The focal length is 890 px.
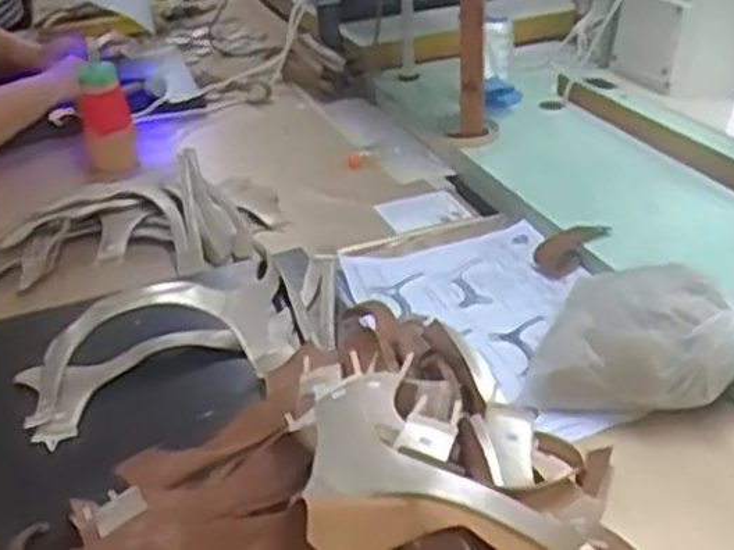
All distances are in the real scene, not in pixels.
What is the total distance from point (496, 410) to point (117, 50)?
4.291 feet

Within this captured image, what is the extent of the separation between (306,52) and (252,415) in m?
0.912

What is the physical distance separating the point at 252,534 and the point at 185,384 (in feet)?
0.887

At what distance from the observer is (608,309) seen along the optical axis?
2.117 ft

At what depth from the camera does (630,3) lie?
1085mm

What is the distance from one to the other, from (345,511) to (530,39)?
3.168 ft

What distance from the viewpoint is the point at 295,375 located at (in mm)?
565

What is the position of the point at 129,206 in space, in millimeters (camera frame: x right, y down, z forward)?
(-248, -72, 937)

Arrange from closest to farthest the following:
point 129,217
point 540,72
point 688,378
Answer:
point 688,378
point 129,217
point 540,72

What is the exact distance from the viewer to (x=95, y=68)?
1.035 m

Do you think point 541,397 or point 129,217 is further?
point 129,217

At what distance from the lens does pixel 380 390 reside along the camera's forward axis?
0.495 metres

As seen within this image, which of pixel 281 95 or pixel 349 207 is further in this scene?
pixel 281 95

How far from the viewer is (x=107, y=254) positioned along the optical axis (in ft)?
2.981

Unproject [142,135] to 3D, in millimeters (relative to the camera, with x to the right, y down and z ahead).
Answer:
(-298, -185, 1187)

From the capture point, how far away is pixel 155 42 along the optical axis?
161.7cm

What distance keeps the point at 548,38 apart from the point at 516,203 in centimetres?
47.5

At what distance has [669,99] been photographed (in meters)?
1.066

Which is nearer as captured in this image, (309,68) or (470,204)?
(470,204)

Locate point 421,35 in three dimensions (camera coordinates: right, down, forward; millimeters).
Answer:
(79, -344, 1276)

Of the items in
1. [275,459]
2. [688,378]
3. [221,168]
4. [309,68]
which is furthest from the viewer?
[309,68]

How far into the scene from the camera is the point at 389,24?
1268 millimetres

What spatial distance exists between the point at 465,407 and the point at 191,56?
45.25 inches
